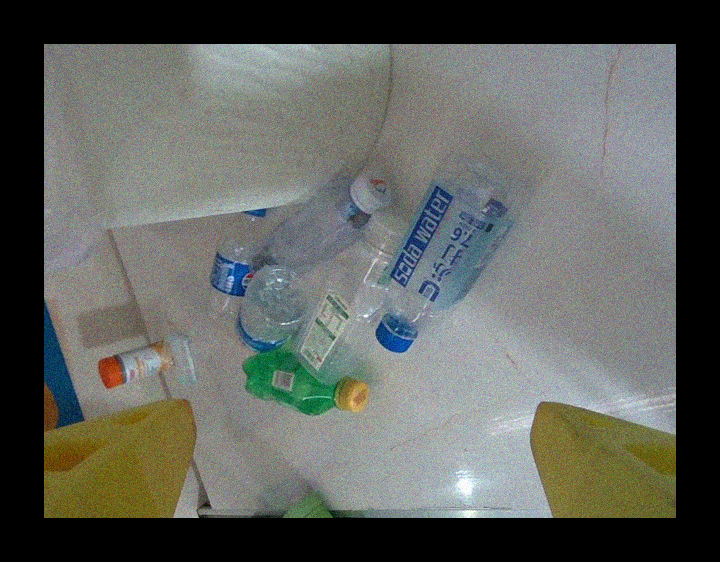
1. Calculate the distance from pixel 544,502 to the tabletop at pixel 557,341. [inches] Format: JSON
{"estimate_in": 5.3}
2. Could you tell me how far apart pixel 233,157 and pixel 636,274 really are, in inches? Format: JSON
{"estimate_in": 10.3}
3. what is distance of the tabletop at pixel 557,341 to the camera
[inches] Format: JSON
{"estimate_in": 10.8}
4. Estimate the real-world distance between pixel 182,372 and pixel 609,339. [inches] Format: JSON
{"estimate_in": 25.3}
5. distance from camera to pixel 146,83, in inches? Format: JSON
{"estimate_in": 6.9}
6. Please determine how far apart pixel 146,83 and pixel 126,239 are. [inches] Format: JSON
{"estimate_in": 26.9}
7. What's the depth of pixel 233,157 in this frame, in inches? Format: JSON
{"estimate_in": 9.5}
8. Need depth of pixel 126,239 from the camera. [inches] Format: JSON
{"estimate_in": 29.8}
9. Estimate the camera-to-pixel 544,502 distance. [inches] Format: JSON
{"estimate_in": 11.9}
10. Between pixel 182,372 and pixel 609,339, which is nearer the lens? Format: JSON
{"estimate": "pixel 609,339"}
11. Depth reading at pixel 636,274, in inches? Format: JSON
{"estimate_in": 9.4}
